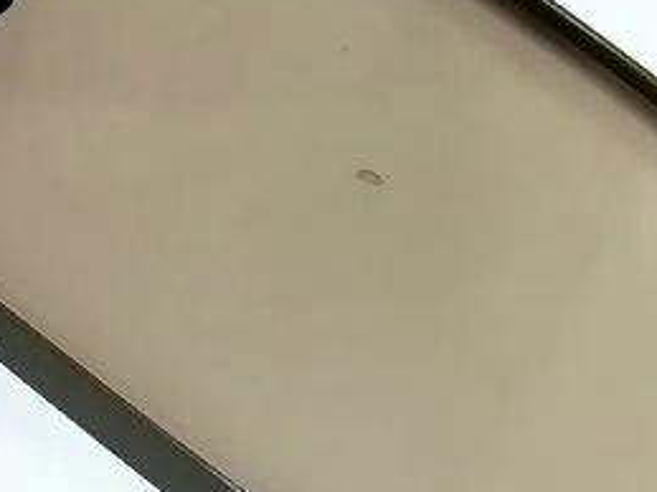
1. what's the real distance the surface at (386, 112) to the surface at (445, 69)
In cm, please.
6.4
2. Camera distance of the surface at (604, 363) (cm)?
54.0
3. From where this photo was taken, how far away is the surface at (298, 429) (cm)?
46.0
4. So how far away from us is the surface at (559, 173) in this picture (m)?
0.599
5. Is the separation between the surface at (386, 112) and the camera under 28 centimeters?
Nope.
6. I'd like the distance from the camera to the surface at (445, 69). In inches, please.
24.0
